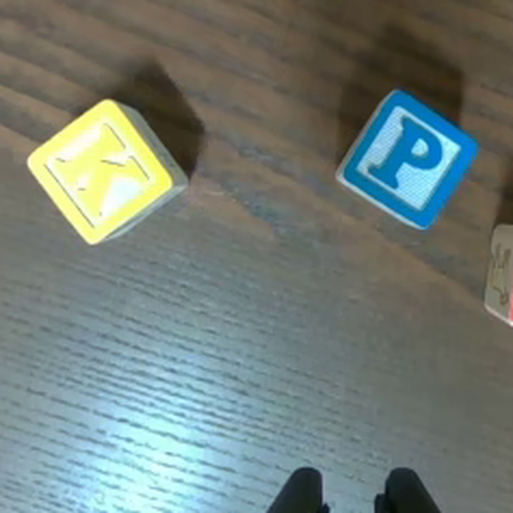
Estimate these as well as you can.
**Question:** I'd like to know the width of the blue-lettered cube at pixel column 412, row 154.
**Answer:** approximately 30mm

